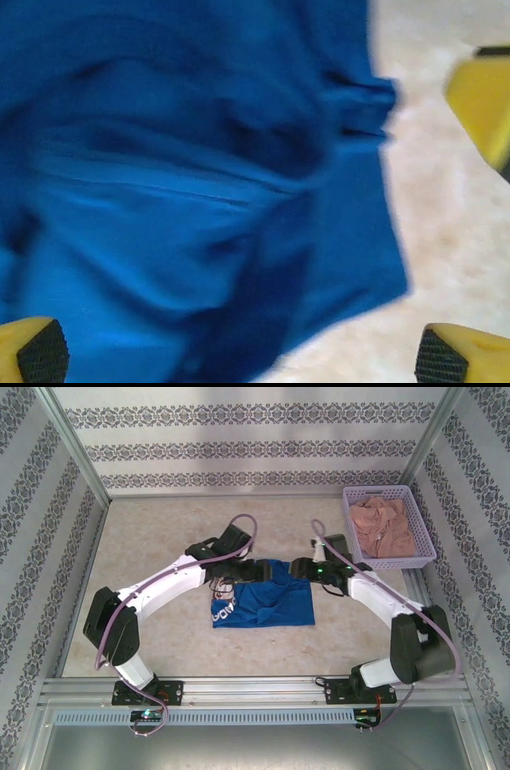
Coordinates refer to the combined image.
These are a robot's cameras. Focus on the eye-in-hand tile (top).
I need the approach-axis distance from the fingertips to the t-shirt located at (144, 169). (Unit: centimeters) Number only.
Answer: 7.9
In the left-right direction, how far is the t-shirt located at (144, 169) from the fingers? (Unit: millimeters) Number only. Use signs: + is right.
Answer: -36
